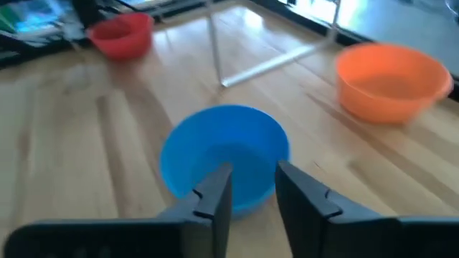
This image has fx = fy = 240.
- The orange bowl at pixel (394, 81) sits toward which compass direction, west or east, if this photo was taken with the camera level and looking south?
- West.
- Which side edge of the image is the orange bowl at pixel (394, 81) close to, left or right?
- Right.
